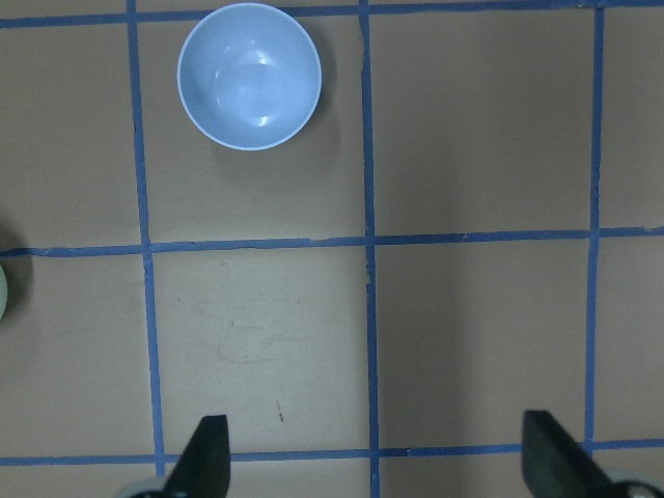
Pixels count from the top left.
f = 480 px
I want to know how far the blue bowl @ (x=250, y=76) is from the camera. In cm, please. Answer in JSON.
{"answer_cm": 49.8}

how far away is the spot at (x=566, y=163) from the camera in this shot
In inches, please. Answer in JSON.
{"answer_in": 20.2}

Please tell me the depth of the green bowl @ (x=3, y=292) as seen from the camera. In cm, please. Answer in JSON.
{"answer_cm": 50.6}

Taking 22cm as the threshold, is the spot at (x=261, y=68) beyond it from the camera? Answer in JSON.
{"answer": true}

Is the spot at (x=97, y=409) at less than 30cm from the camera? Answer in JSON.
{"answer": false}

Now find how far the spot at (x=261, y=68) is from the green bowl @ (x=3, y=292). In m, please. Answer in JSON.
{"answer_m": 0.359}

